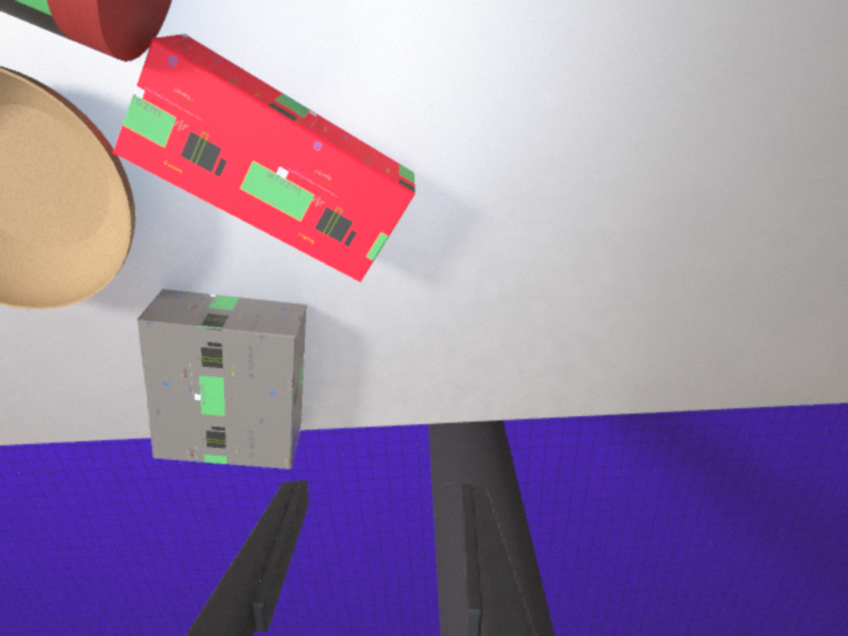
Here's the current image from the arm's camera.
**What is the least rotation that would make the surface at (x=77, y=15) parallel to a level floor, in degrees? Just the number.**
37

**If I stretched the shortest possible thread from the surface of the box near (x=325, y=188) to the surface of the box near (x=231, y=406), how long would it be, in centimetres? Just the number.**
4.0

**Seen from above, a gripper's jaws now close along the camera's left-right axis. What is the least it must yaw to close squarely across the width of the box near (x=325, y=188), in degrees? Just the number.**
55

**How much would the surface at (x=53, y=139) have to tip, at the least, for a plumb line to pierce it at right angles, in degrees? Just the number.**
0

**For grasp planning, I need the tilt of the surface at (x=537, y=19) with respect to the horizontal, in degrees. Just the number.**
0

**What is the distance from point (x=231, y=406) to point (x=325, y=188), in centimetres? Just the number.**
12.2

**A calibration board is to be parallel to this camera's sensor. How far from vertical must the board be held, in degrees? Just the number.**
61

